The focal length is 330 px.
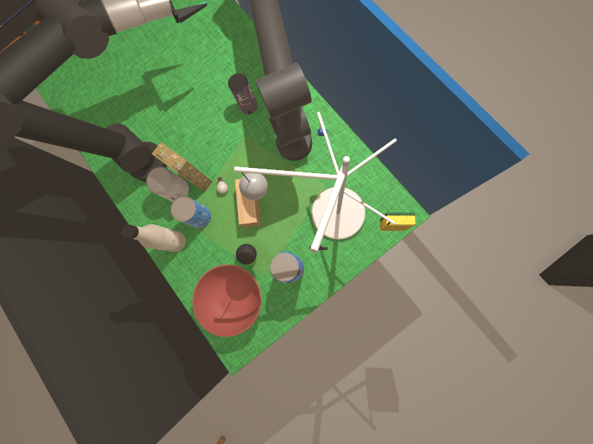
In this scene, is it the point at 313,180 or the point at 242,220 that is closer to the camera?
the point at 242,220

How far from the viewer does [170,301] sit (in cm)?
141.0

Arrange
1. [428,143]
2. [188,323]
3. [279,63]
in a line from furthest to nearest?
[188,323], [428,143], [279,63]

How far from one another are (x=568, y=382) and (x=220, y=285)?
5.014ft

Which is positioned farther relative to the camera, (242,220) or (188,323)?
(188,323)

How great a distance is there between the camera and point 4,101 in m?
0.544

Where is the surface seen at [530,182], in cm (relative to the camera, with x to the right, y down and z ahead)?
(109.3, -18.5, 154.4)

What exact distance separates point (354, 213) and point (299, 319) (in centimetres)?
32.3

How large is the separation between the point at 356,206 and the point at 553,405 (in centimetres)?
131.7

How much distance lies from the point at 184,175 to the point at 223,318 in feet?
1.289

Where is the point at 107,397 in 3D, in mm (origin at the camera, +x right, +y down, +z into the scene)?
(-453, 423, 794)

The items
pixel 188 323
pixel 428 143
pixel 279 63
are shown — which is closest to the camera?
pixel 279 63

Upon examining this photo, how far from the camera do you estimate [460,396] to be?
4.682 feet

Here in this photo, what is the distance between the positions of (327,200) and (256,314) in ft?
1.177

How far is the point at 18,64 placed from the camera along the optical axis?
0.577 m

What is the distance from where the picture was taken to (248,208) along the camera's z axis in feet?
2.925

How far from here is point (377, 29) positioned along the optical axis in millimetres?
726

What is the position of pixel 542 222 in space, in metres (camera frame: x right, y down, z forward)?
(1.124, 0.002, 1.510)

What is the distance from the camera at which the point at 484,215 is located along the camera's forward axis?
60.60 inches

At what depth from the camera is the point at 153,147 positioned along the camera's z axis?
0.973m

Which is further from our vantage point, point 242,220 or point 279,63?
point 242,220

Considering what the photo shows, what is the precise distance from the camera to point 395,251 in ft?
5.091

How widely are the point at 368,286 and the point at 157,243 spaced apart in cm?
102.1
